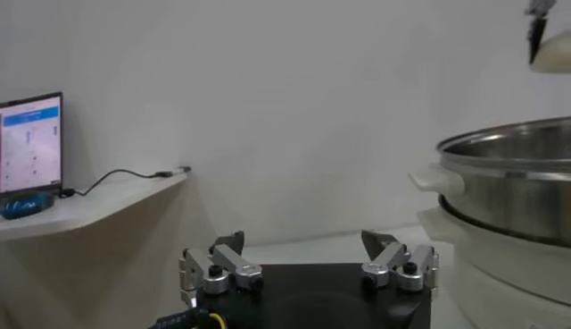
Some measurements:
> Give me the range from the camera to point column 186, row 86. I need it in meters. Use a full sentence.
Measured from the camera, point column 186, row 86 is 0.690m away.
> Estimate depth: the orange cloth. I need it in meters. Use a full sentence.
This image doesn't seem to have an orange cloth in it.
